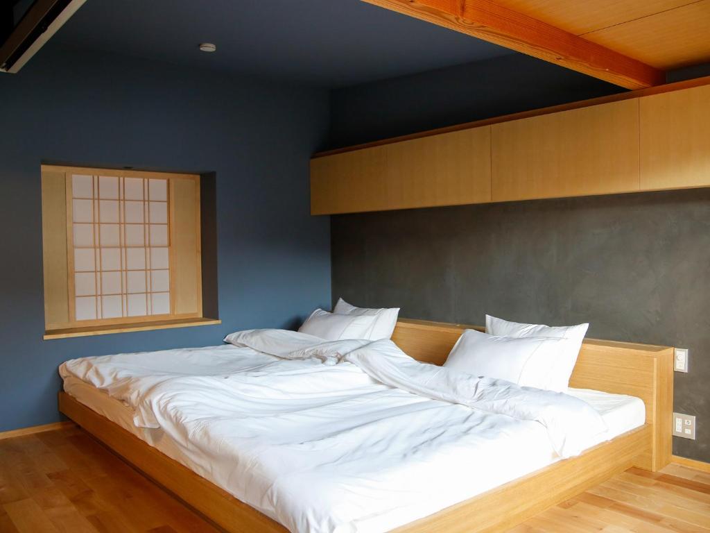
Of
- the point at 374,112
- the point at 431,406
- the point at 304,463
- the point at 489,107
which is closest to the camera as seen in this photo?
the point at 304,463

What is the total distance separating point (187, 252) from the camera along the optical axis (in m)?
5.25

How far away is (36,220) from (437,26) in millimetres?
2955

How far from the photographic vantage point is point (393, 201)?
4723mm

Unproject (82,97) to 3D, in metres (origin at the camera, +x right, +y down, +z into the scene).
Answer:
(-1.93, -1.20, 4.41)

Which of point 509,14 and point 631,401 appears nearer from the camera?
point 509,14

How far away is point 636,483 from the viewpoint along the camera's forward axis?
317cm

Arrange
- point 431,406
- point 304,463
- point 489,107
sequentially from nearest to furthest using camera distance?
point 304,463 → point 431,406 → point 489,107

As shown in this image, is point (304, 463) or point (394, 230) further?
point (394, 230)

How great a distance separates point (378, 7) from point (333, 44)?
762 millimetres

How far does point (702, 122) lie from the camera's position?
306cm

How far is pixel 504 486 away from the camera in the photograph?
2541mm

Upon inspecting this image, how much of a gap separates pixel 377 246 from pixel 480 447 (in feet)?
9.39

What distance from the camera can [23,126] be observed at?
419 centimetres

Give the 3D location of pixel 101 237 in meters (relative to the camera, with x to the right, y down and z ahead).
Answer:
(-1.96, -0.22, 4.81)

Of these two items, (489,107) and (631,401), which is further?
(489,107)

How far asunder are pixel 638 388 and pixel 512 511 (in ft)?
4.17

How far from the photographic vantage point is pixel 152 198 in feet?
16.6

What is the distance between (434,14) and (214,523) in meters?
2.23

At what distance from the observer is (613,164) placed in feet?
11.1

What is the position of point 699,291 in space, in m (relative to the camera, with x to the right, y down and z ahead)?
(1.85, 0.13, 3.34)

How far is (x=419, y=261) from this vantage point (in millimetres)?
4879

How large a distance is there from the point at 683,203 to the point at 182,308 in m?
3.78
